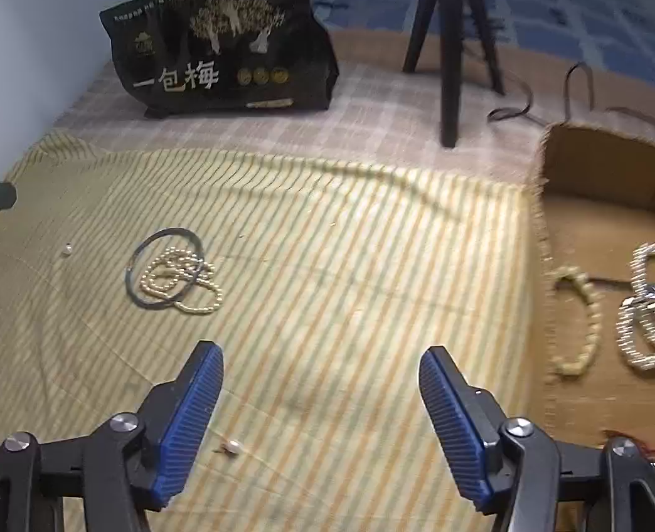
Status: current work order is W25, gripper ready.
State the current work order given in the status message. The current work order is W25.
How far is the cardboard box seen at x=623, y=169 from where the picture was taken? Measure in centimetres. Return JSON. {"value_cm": 22.5}
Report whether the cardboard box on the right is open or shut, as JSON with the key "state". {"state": "open"}
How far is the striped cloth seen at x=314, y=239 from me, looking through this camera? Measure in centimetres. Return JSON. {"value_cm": 27.4}
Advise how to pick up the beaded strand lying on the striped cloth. Pinch gently and lift slowly.
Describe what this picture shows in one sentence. Two blue-padded gripper fingers reach over a striped cloth with a beaded strand and a dark ring on it, with a black bag behind and a cardboard box holding more beaded jewelry on the right.
